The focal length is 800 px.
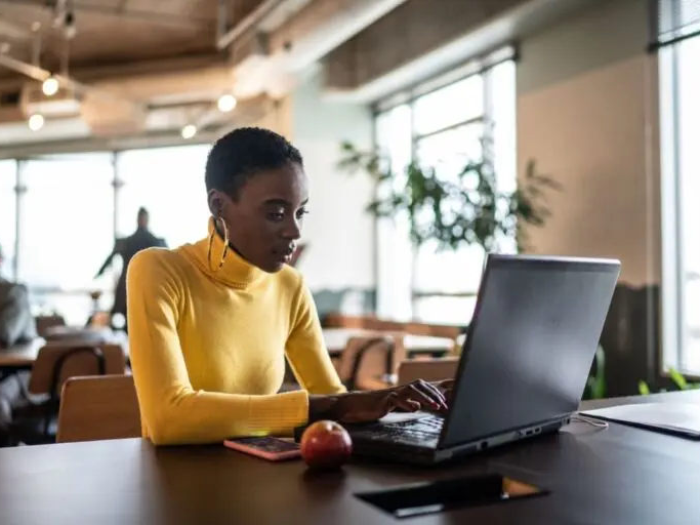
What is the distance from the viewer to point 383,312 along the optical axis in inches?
343

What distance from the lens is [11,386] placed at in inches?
160

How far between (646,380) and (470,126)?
2.94m

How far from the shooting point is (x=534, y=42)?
608cm

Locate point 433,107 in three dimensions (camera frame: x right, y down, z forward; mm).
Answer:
(802, -1501, 7790)

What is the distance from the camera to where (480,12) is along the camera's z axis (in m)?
5.96

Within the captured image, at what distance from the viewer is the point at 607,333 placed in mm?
5263

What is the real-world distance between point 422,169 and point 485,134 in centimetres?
122

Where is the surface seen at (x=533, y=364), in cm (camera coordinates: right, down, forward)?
(29, 16, 127)

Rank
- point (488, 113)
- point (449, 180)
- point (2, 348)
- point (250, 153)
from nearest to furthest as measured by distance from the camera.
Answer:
point (250, 153)
point (2, 348)
point (449, 180)
point (488, 113)

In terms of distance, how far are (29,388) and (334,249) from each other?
16.7 feet

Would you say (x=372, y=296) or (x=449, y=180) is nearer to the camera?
(x=449, y=180)

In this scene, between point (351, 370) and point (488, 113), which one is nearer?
point (351, 370)

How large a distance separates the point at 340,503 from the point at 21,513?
0.39 metres

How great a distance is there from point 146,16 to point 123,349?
4646 millimetres

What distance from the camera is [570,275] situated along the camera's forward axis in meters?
1.28

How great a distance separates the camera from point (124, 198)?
10014 mm

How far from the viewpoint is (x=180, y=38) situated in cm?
836

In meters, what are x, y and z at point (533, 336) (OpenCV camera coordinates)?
(0.28, 0.11, 1.23)

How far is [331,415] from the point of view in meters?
1.49

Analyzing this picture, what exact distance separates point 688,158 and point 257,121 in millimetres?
5217

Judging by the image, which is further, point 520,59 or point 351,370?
point 520,59

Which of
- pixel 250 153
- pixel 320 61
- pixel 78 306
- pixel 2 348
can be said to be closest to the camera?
pixel 250 153
